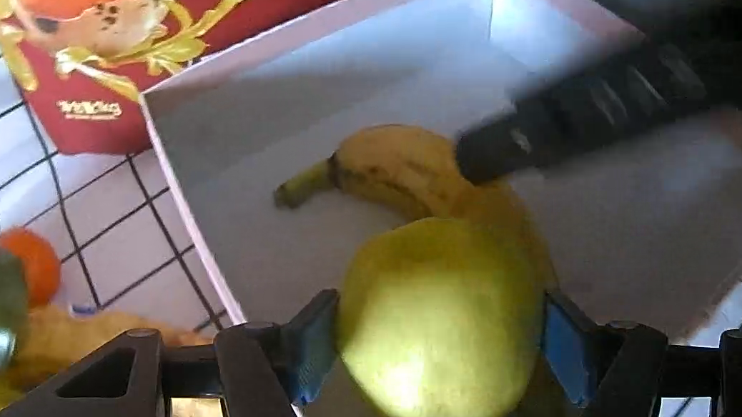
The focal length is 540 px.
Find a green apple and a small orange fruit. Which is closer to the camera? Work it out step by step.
Green apple: at (441, 300), depth ≈ 11.7 cm
Small orange fruit: at (32, 248), depth ≈ 18.8 cm
Comparison: 11.7 < 18.8
Closer to the camera: green apple
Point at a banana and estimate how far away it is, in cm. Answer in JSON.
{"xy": [401, 168], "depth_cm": 21.6}
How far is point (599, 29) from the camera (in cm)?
23.9
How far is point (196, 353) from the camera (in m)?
0.087
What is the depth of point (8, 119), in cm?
23.2
